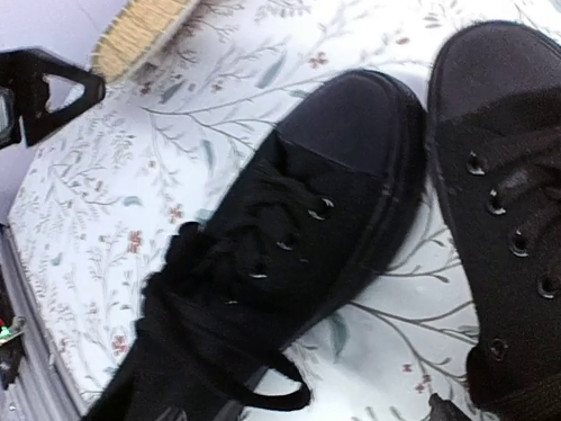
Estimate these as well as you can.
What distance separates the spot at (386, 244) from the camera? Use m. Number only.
0.155
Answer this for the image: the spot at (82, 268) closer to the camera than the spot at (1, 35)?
Yes
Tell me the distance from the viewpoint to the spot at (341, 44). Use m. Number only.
0.233
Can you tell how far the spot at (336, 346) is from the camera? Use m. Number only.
0.168
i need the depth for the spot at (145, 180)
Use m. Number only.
0.297
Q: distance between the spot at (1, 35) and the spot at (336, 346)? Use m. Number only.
0.624
